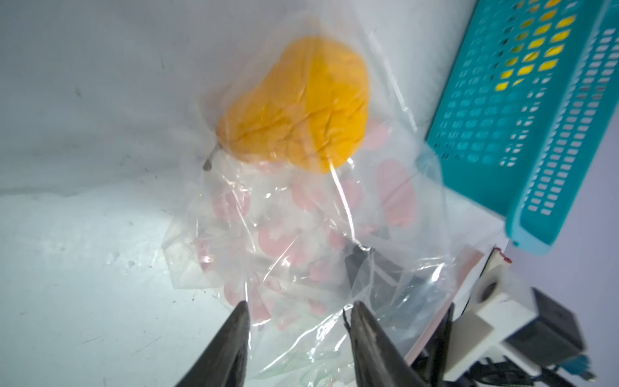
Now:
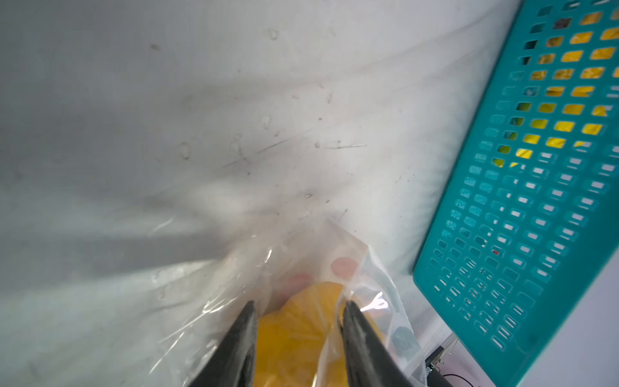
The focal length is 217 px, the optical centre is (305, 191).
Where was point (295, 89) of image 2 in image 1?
out of view
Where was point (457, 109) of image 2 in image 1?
out of view
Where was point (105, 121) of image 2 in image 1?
out of view
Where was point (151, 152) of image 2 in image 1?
out of view
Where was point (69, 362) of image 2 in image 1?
out of view
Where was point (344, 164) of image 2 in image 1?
out of view
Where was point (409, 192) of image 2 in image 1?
[419, 33]
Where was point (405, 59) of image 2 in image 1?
out of view
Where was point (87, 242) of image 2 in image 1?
out of view
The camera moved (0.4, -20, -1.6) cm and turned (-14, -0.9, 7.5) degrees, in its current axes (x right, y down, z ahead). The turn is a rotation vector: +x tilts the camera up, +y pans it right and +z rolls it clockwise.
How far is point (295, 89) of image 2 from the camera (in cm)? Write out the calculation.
In image 1: out of view, so can't triangulate
Depth by eye ≈ 8.8 cm
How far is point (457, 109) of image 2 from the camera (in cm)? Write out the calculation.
In image 1: out of view, so can't triangulate
Depth by eye ≈ 17.5 cm
